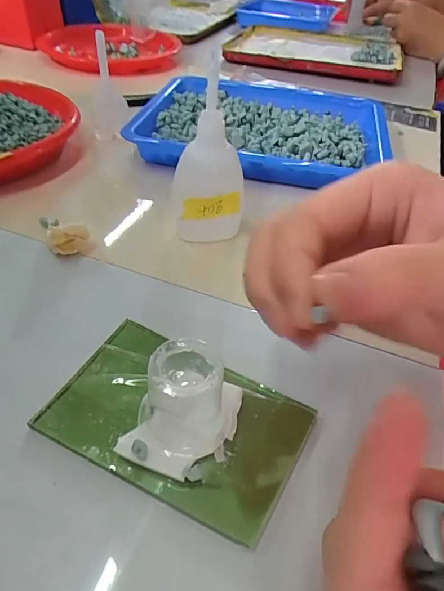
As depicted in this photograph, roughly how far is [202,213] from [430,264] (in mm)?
164

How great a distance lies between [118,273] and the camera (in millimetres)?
245

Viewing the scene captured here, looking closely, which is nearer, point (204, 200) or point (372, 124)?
point (204, 200)

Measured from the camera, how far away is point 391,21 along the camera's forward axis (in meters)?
0.660

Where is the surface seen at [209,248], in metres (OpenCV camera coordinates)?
(-0.008, -0.031, 0.270)

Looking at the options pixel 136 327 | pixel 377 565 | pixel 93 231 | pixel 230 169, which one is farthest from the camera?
pixel 93 231

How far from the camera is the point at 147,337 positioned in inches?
8.19

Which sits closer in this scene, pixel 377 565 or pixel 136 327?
pixel 377 565

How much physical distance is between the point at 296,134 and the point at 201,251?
0.165m

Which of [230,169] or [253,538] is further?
[230,169]

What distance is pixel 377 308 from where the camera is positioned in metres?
0.116

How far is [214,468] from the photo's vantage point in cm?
16.0

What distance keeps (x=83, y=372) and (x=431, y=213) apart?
6.16 inches

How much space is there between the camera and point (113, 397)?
18.1 centimetres

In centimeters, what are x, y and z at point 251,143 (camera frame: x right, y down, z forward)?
(2.5, -12.9, 34.8)

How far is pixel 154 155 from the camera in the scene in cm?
33.7

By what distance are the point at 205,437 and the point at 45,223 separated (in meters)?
0.186

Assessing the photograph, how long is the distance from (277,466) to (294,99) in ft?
1.221

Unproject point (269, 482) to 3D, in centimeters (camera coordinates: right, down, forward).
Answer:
(1.8, 7.2, 15.9)

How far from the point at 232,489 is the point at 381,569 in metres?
0.080

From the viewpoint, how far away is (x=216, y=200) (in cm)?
25.3

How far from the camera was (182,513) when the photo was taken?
151 millimetres

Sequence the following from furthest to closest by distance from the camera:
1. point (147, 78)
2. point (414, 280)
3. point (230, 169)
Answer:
point (147, 78) > point (230, 169) > point (414, 280)
